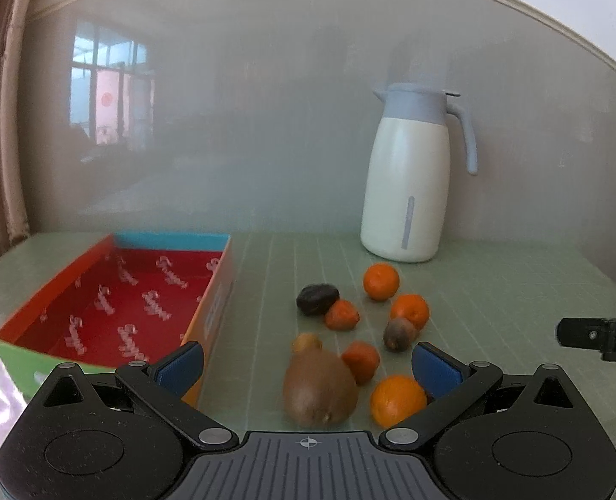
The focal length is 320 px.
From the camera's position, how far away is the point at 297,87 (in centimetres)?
49.6

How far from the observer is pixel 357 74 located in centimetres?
48.9

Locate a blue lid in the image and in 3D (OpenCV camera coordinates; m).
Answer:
(414, 104), at (0.150, -0.208, 0.402)

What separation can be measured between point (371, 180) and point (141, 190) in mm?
421

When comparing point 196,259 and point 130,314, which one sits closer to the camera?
point 130,314

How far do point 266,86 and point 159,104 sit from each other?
20.0cm

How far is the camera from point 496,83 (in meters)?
0.485

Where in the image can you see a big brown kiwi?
(320, 393)

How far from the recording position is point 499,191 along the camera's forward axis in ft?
1.844

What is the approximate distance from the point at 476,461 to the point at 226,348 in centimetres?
25.5

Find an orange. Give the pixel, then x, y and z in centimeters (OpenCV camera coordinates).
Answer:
(396, 400), at (5.8, 9.8, 18.5)

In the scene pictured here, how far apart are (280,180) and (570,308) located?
52.6 cm

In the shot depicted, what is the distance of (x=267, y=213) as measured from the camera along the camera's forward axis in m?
0.572

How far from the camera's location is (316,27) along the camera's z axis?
1.497 feet

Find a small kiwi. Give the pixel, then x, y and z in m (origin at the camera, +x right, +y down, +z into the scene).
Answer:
(399,333), at (0.082, 0.074, 0.268)

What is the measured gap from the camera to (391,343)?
273mm

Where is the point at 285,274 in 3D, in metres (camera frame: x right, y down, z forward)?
(-0.029, 0.032, 0.418)

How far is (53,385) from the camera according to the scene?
6.5 cm

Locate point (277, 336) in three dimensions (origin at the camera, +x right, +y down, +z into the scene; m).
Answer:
(-0.029, 0.082, 0.295)

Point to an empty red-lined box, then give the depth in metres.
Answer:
[130, 306], 0.313 metres

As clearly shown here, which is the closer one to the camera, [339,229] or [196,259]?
[196,259]

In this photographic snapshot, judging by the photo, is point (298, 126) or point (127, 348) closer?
point (127, 348)

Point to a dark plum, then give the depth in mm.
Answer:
(316, 298), 316 mm
